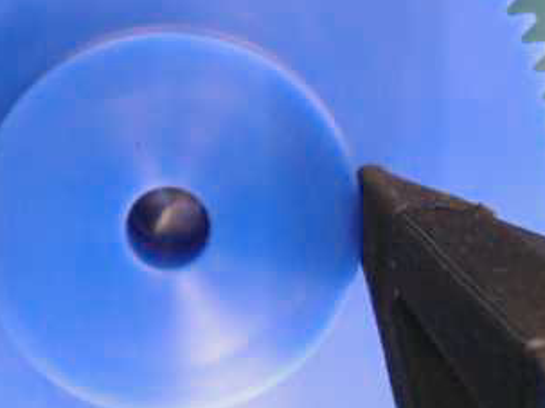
### Length of the straight line joining the spot at pixel (151, 320) and the spot at pixel (54, 88) (inches)?
1.4

### What is the depth value of the spot at pixel (108, 390) (inches)?
6.3

### How far does the spot at pixel (11, 87) lie from the point of view of this shot (inches)?
6.3

### Along the viewing direction, how far away is the spot at pixel (54, 88) (inches)?
6.0

### i need the depth for the spot at pixel (283, 328)
(Unit: inches)
6.3

